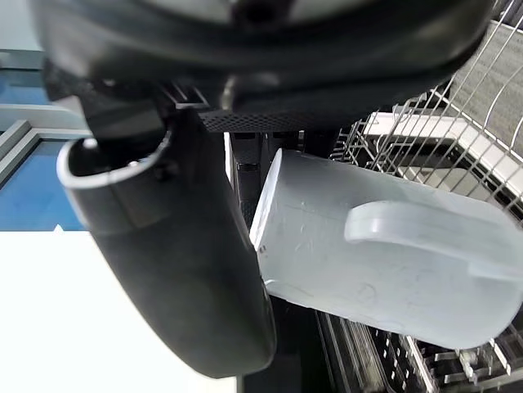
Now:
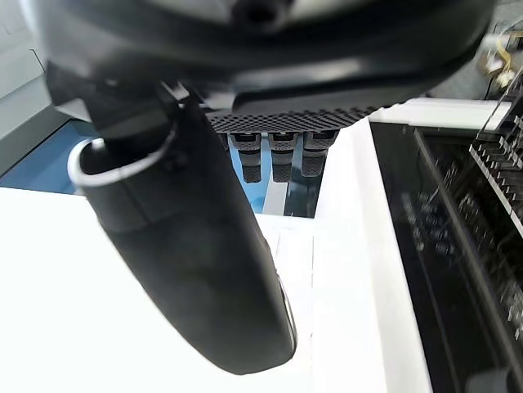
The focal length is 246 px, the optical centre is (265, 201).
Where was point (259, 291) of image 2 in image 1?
on the gripper
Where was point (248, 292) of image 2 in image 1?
on the gripper
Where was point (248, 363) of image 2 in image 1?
on the gripper
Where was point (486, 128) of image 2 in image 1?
hidden
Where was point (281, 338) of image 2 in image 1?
on the gripper
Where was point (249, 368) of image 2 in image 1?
on the gripper
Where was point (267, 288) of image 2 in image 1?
on the gripper
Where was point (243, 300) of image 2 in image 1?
on the gripper
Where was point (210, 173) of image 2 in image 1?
on the gripper
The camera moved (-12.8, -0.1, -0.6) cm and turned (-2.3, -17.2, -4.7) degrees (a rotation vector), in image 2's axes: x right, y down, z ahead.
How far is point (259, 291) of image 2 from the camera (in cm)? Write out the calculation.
Same point in image 1: it moves with the camera, so can't triangulate
Estimated depth ≈ 7.1 cm
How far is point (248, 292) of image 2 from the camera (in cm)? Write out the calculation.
Same point in image 1: it moves with the camera, so can't triangulate
Estimated depth ≈ 6.8 cm
